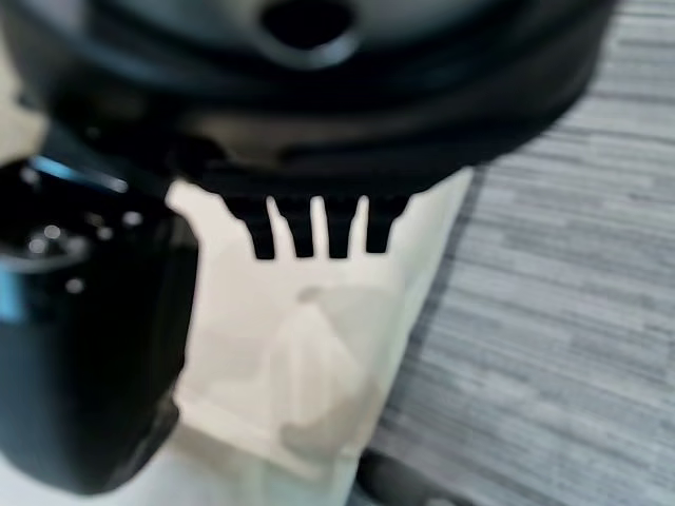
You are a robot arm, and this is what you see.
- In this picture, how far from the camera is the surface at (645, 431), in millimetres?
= 454
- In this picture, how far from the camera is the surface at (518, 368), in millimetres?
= 532
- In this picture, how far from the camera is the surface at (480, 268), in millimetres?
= 622
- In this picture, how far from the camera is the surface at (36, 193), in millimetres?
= 65
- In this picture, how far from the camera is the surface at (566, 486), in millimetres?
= 453
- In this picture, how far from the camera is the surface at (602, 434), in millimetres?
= 467
